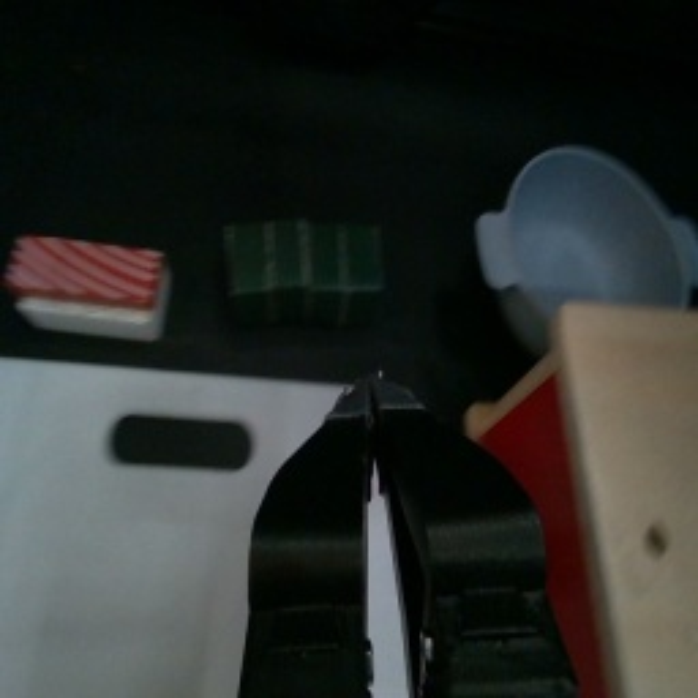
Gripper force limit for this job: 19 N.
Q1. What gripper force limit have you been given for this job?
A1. 19 N

Q2. Taking depth into account, what's the distance between the green sushi roll located at (301, 260) and the red-striped toy located at (88, 279)?
A2. ~12.8cm

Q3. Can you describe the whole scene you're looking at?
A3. I'm looking at a dimly lit dark surface with a striped block, a dark green banded block and a two-handled bowl on it. A pale board with a cut-out slot is at the lower left, and a pale and red object is at the lower right. My black gripper reaches in from the bottom.

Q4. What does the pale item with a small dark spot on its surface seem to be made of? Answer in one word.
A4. Wood

Q5. Compute the depth of the green sushi roll located at (301, 260) in camera coordinates.
A5. Estimated at 27.2cm.

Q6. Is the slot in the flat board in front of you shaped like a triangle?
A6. No, the slot is a long shape with rounded ends.

Q7. What's the depth of the blue-grey bowl located at (593, 230) in this frame?
A7. Roughly 32.9cm from the viewpoint.

